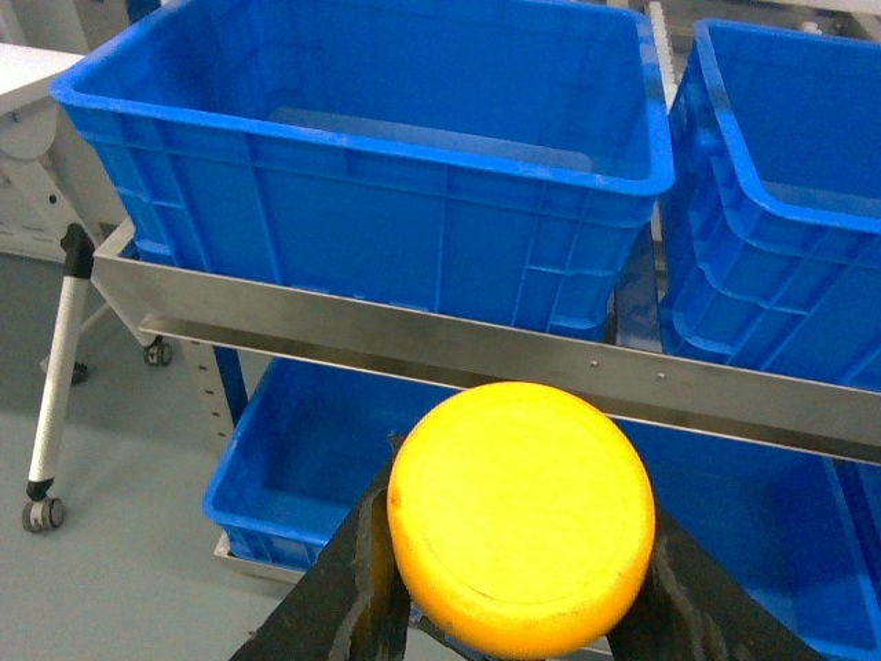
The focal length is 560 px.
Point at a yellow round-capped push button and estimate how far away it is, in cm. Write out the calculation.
Location: (521, 506)
Endpoints: (390, 521), (654, 521)
Apparent span = 654 - 390 = 264 px
True span ~ 3.5 cm
Depth = focal length * true span / apparent span = 560 * 3.5 / 264 = 7.4 cm
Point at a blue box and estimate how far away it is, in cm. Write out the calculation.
Location: (368, 165)
Endpoints: (52, 87), (670, 184)
Apparent span = sqrt((670 - 52)**2 + (184 - 87)**2) = 626 px
True span ~ 41.1 cm
Depth = focal length * true span / apparent span = 560 * 41.1 / 626 = 36.8 cm
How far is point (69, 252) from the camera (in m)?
1.015
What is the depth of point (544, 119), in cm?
63.0
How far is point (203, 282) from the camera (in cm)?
47.1
